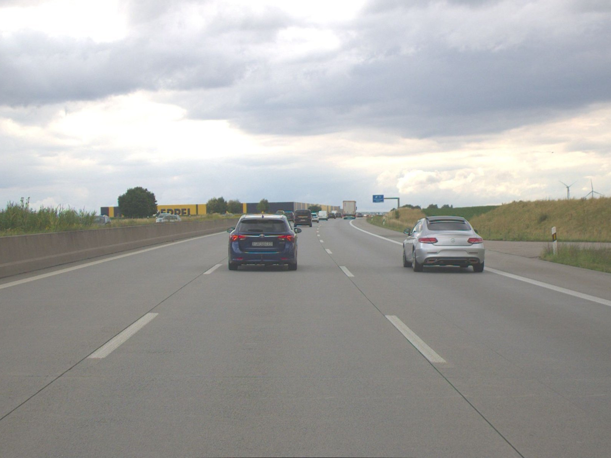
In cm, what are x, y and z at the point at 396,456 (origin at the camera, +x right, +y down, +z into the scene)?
(58, 142, 826)

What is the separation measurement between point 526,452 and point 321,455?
4.46ft

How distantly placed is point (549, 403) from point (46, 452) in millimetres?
4296

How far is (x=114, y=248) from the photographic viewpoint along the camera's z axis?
4494 cm

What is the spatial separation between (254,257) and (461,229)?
5.04 metres

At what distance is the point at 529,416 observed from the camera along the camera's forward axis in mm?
9965

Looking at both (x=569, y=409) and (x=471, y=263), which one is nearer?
(x=569, y=409)

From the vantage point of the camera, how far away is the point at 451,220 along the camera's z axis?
31.9 meters

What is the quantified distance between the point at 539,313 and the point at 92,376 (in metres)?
9.50

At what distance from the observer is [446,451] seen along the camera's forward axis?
27.8 feet

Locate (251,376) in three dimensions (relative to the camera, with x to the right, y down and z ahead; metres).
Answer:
(-0.50, 1.37, 12.17)

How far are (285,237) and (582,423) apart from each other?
21.9m

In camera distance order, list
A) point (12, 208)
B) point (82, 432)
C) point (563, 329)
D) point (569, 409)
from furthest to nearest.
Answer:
point (12, 208), point (563, 329), point (569, 409), point (82, 432)

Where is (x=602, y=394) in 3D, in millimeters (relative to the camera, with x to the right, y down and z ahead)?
(2549, 1407, 11241)

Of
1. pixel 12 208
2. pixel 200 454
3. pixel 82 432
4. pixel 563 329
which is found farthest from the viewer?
pixel 12 208

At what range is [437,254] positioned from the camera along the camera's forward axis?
31407 mm

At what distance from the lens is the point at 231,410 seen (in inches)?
400

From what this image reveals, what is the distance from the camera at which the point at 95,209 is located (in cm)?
4286

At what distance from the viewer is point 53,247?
113ft

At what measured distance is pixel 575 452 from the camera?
8474 millimetres

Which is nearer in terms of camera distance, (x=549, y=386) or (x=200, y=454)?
(x=200, y=454)

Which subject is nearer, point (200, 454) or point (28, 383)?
point (200, 454)

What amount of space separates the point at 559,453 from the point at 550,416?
167 cm
